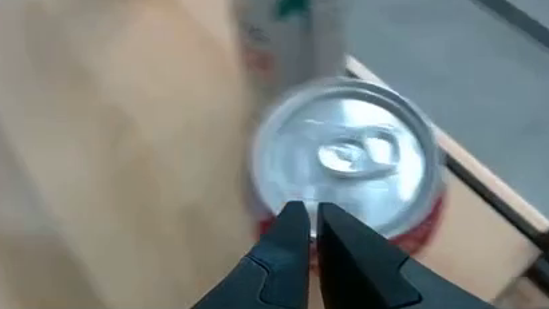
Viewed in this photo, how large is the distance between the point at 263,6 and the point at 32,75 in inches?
8.55

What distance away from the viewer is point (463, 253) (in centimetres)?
23.1

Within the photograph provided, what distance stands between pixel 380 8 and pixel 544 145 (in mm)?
671

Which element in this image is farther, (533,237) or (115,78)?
(115,78)

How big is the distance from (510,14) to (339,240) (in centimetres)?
162.7

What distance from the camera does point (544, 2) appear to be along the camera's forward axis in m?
1.442

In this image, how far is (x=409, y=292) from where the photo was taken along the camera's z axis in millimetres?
63

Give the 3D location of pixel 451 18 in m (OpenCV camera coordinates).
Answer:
(0.592, -0.456, 1.436)

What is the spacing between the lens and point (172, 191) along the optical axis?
25.9 cm

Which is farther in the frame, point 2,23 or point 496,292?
point 2,23

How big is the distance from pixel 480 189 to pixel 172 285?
0.626 ft

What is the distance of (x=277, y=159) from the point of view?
0.445ft

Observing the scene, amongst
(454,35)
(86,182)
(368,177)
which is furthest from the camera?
(454,35)

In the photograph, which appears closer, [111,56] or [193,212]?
[193,212]

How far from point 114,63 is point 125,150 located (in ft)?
0.237

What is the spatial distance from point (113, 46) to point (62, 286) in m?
0.168

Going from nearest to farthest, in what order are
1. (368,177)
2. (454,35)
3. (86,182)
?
(368,177), (86,182), (454,35)

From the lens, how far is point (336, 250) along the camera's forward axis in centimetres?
8.3

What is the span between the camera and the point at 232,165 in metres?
0.264

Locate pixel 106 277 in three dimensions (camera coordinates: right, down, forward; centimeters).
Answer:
(-9.2, 6.7, 23.8)

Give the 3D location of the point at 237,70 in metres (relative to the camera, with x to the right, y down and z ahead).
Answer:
(-0.025, -0.058, 0.297)

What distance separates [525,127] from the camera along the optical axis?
1.235m

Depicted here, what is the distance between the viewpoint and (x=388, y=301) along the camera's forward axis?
0.199ft
